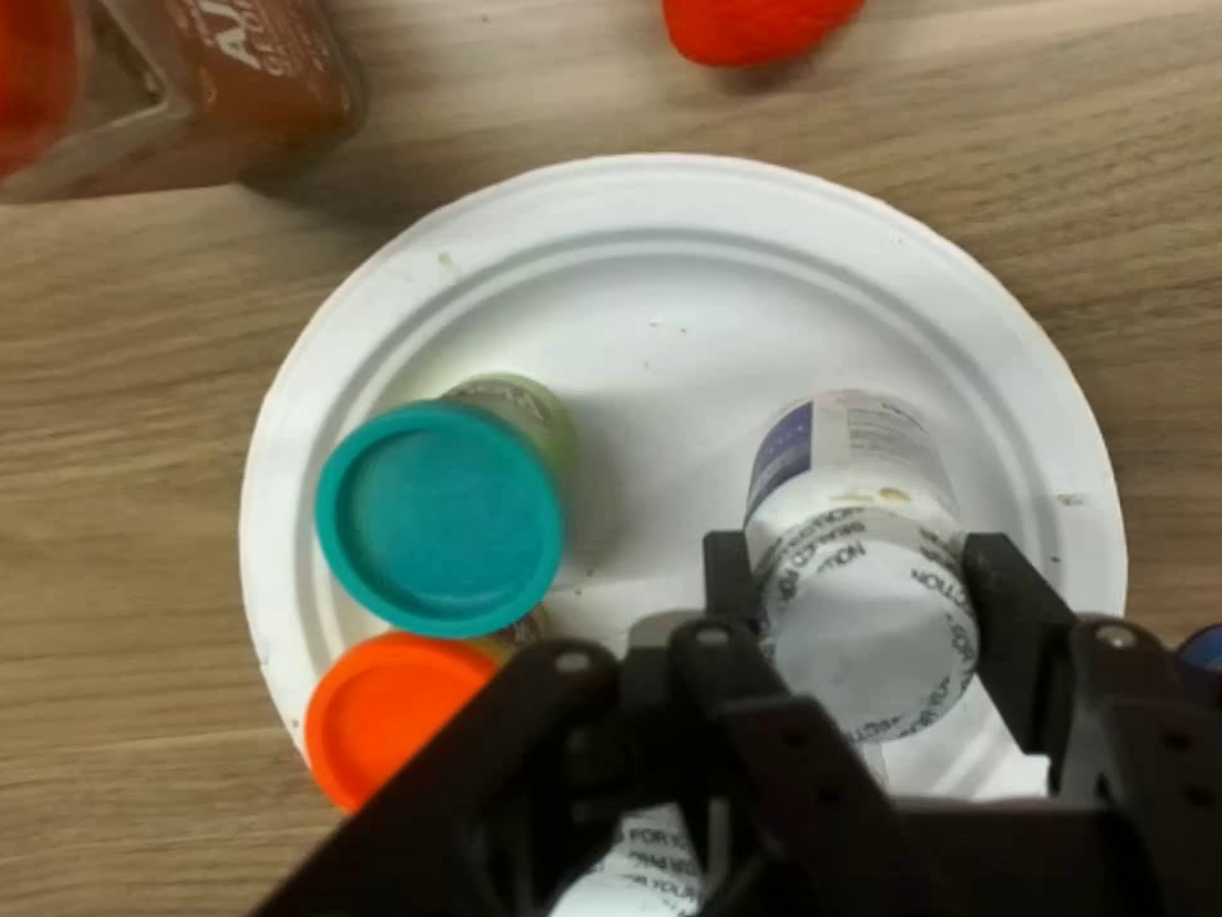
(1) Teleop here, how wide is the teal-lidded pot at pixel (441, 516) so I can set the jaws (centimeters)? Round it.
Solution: I'd put it at 5 centimetres.
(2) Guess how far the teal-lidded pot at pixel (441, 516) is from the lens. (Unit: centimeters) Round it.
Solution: Somewhere near 19 centimetres.
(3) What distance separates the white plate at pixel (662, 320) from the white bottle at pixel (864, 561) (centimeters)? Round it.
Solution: Roughly 9 centimetres.
